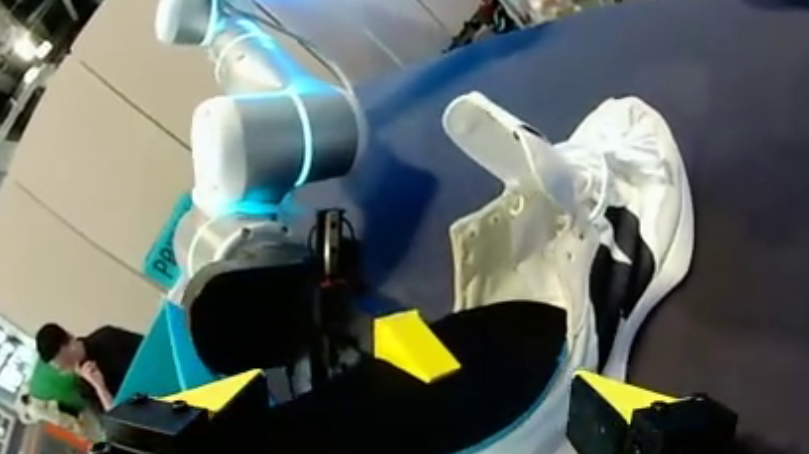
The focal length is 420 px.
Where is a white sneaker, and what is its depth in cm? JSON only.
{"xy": [585, 234], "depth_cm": 20.0}
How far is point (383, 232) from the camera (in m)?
0.526
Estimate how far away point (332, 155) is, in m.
0.385
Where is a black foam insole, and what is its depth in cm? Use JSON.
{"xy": [373, 427], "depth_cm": 13.7}
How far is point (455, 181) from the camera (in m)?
0.484
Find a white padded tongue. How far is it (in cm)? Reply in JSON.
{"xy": [492, 135], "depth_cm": 21.2}
